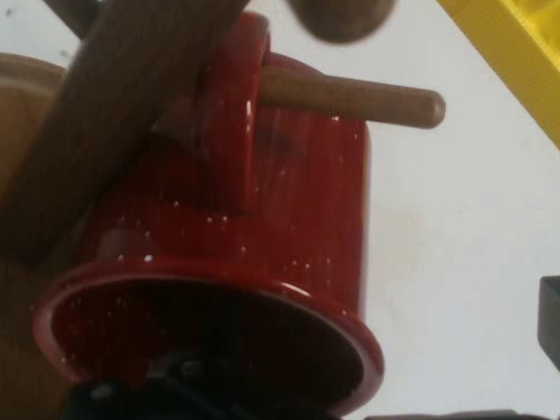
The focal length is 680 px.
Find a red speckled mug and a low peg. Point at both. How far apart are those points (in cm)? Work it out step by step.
Red speckled mug: pixel (276, 215), depth: about 17.3 cm
Low peg: pixel (355, 103), depth: about 15.3 cm
Offset in the image plane: about 3.1 cm
Depth offset = 17.3 - 15.3 = 2.0 cm
Straight-line distance = sqrt(offset in the image plane^2 + depth offset^2) = sqrt(3.1^2 + 2.0^2) = 3.7 cm
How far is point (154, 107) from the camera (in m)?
0.157
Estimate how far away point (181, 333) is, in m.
0.240
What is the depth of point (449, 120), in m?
0.425
